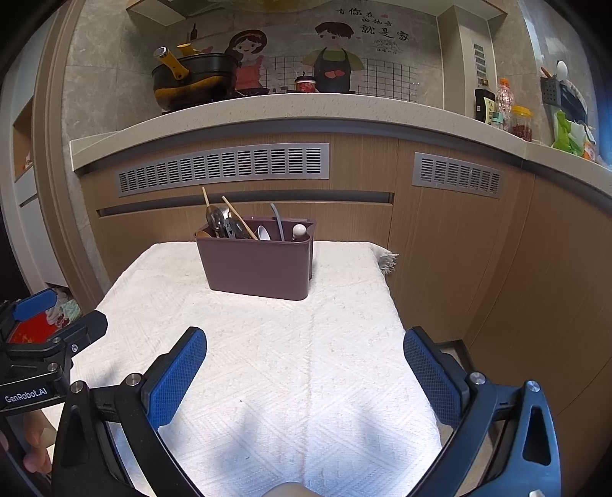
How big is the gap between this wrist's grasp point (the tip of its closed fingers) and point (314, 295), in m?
0.252

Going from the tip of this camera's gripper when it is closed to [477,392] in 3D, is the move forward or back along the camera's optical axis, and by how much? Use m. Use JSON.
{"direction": "back", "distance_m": 0.076}

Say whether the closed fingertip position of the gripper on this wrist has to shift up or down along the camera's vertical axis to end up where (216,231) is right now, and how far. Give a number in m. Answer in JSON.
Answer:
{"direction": "up", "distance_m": 0.085}

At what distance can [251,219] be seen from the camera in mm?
394

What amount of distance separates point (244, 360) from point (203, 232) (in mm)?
217

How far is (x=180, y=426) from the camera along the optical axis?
180 mm

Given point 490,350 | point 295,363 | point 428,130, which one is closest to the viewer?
point 295,363

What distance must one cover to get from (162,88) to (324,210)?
65.2 centimetres

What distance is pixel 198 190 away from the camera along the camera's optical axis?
504 mm

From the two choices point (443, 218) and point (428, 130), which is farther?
point (443, 218)

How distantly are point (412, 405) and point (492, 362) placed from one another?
2.057 ft

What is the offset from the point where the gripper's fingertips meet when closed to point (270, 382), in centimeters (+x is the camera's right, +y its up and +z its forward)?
(-4.1, -10.5, 11.3)

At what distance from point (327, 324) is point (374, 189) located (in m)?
0.321

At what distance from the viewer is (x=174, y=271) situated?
1.442 feet

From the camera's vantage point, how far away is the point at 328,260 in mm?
479

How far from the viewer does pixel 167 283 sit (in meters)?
0.403

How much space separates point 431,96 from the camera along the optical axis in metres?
0.775

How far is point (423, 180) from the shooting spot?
47.0 centimetres

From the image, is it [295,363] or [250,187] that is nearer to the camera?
[295,363]

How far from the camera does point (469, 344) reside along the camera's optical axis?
68.9 cm

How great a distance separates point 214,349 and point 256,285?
4.90 inches

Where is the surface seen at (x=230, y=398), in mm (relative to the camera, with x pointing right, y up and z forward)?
(-83, -155, 220)

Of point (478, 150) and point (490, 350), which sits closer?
point (478, 150)

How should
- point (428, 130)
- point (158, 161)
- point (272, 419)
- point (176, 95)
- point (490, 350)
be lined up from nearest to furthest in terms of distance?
point (272, 419) → point (428, 130) → point (158, 161) → point (176, 95) → point (490, 350)

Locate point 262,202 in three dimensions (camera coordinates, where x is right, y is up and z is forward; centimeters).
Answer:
(-9.7, 13.2, 52.5)

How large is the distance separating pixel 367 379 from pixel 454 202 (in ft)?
1.568

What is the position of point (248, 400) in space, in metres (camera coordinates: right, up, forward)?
(-0.062, -0.155, 0.220)
